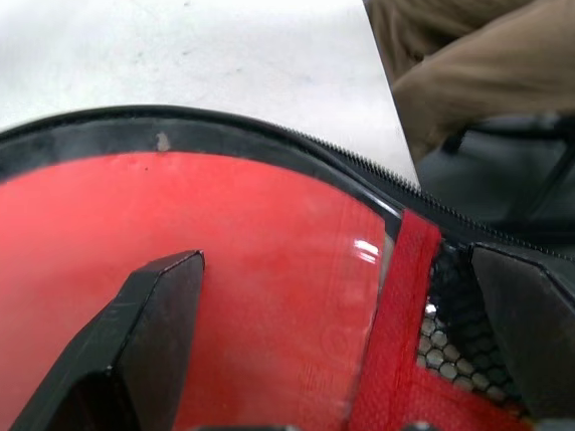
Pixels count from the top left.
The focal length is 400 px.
Which one is more in the foreground, pixel (473,78) or pixel (403,280)?
=> pixel (403,280)
Can you tell me whether pixel (30,183) or pixel (535,133) is closer to the camera?
=> pixel (30,183)
Looking at this photo, what's the depth of pixel (559,93)? (in centimeters)
=> 50.0 centimetres
Hey, which is nearer the camera, pixel (348,214) or pixel (137,338)?
=> pixel (137,338)
